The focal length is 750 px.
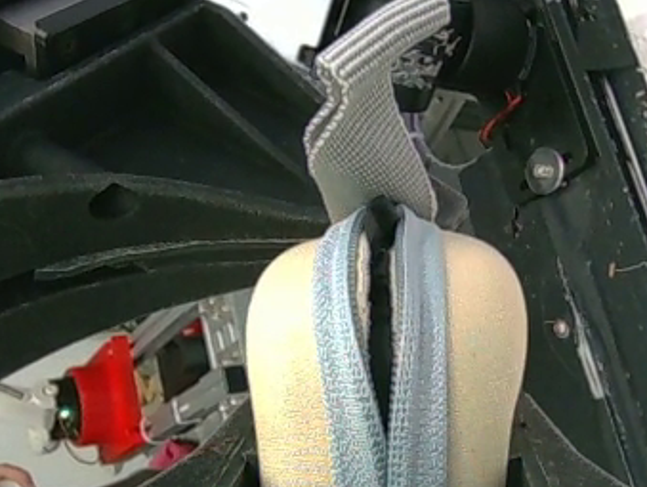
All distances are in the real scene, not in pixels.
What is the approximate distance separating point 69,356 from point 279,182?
985 millimetres

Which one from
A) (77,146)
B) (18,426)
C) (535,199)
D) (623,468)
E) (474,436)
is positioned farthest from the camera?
(18,426)

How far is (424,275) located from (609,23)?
0.40 meters

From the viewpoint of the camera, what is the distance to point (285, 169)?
0.561ft

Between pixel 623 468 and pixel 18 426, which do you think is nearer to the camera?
pixel 623 468

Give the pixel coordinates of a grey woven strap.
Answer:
(371,111)

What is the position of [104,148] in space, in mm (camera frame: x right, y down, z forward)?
(-45, -20, 166)

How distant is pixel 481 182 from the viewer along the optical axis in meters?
0.52

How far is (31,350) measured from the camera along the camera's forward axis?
15.9 cm

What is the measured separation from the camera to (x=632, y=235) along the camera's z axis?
422 millimetres

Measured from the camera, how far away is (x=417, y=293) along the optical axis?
0.328 feet

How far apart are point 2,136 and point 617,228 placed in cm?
36.9

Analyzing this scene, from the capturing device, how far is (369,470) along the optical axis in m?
0.10

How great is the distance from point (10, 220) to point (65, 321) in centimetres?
3.2

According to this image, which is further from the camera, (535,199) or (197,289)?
(535,199)

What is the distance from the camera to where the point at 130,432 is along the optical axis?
103.2 centimetres

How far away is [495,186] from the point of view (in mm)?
510

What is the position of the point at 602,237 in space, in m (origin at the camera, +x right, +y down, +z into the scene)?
(0.169, -0.004, 0.440)
